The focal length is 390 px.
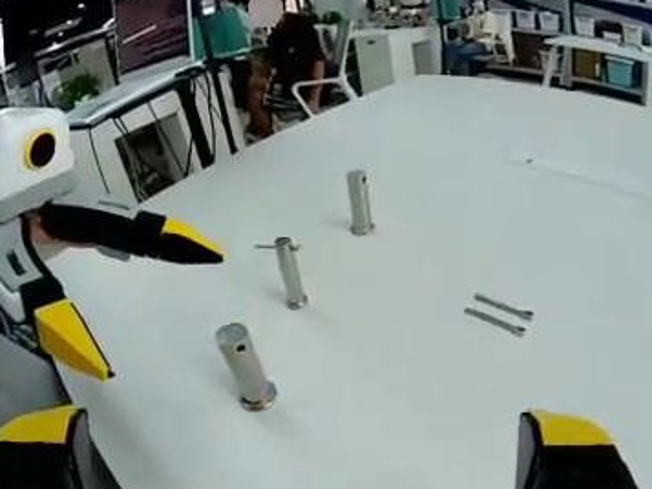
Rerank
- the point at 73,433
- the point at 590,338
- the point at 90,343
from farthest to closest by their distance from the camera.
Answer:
the point at 590,338 → the point at 90,343 → the point at 73,433

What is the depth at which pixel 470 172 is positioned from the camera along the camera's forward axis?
1.600 ft

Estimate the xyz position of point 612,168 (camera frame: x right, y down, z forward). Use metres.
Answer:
(0.426, -0.109, 0.447)

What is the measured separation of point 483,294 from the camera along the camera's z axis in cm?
29.8

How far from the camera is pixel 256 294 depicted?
341 millimetres

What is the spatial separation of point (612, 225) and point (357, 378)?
0.330 m

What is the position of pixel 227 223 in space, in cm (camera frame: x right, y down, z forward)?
(-12.0, -2.6, 46.3)

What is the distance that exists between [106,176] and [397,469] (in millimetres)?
2041

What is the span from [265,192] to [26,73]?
4.761 m

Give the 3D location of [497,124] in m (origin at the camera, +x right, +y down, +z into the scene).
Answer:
(0.318, -0.216, 0.636)

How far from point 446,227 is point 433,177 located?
120mm

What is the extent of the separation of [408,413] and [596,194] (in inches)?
14.83

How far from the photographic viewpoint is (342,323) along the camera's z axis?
0.970 ft

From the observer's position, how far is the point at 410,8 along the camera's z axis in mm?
3903

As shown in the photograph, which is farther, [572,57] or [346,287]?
[572,57]

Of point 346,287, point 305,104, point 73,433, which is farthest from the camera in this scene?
point 305,104

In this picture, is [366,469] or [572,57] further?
[572,57]

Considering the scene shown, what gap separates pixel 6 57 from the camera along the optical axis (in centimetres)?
328.9

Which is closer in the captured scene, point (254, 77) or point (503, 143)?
point (503, 143)

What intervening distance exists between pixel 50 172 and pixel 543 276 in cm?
38.8

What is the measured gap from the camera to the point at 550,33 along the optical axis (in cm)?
378.4

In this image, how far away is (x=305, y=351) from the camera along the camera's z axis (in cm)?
27.8

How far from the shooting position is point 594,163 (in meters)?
0.468
